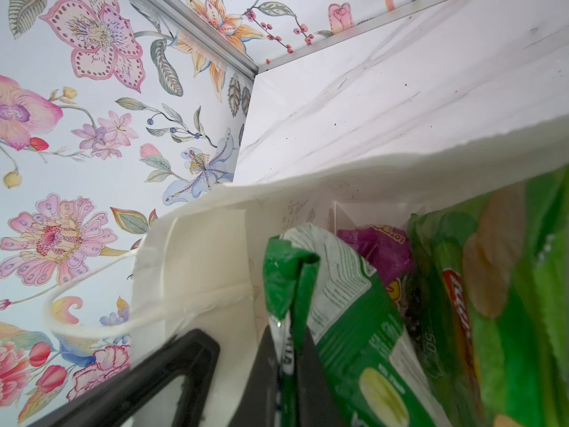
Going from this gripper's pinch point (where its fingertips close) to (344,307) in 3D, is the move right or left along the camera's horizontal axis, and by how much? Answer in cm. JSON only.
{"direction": "right", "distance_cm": 2.8}

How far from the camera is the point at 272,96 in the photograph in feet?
1.775

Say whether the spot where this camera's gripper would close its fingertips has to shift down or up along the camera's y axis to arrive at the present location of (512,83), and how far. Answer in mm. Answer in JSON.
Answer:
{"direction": "up", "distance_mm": 183}

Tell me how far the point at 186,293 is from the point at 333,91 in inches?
16.63

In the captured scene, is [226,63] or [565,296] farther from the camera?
[226,63]

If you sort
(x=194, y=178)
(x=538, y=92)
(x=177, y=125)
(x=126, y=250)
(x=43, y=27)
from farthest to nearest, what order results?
(x=194, y=178)
(x=177, y=125)
(x=126, y=250)
(x=43, y=27)
(x=538, y=92)

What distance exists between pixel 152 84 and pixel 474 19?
21.92 inches

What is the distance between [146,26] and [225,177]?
340mm

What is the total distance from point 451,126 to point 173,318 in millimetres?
352

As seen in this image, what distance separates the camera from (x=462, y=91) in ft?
0.959

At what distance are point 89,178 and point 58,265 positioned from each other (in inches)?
5.99

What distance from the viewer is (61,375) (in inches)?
17.76

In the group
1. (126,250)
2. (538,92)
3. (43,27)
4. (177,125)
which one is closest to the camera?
(538,92)

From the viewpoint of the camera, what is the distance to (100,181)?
450 millimetres

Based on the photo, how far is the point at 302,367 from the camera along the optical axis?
0.237ft

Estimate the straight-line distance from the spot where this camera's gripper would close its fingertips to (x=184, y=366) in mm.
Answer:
41

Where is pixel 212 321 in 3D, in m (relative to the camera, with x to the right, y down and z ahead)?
(-0.033, 0.046, 0.111)

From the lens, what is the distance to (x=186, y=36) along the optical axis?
517 mm

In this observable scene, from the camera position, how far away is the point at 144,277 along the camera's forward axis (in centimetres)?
9.9

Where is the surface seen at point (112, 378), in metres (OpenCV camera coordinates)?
(-0.069, 0.062, 0.099)

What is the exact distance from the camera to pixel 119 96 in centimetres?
45.1

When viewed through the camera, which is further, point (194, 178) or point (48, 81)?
point (194, 178)

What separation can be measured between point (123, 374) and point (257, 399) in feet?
0.224

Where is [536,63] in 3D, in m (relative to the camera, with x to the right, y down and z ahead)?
(0.272, -0.151, 0.251)

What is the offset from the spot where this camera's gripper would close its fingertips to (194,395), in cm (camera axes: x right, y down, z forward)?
(-3.6, 2.3, 0.4)

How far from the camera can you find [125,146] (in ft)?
1.544

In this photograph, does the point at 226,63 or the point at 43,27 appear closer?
the point at 43,27
